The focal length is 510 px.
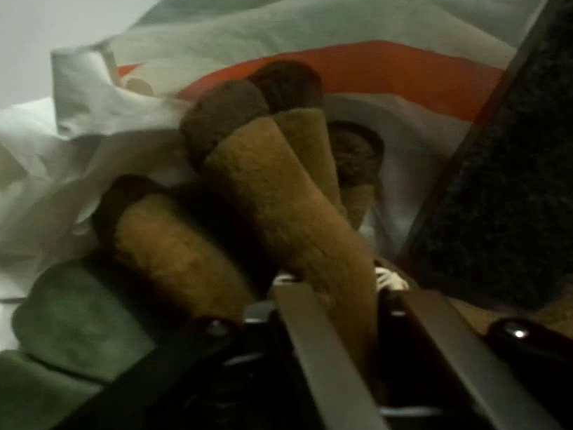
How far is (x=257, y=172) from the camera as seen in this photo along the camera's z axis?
0.413ft

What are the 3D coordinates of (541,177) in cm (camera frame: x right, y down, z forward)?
(6.7, -1.0, 14.4)

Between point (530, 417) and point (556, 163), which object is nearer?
point (530, 417)

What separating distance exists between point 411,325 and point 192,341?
0.176ft

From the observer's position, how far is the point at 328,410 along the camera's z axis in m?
0.085

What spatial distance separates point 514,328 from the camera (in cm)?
12.7

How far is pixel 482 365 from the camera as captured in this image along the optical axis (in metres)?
0.103

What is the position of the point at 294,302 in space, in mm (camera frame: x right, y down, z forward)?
(2, 21, 124)

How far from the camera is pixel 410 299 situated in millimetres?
137

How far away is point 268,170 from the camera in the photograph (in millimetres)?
126

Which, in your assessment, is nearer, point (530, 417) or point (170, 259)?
point (530, 417)

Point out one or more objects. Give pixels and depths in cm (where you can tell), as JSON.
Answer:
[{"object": "dark felt eraser", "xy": [565, 135], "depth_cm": 14.3}, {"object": "radish", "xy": [81, 318]}]

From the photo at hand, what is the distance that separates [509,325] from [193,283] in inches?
3.07

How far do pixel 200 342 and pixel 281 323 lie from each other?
20 millimetres

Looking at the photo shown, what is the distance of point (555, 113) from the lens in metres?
0.141

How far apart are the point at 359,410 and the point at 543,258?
92 mm

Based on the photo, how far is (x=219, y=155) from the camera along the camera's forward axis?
5.01 inches

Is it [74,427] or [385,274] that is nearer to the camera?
[74,427]
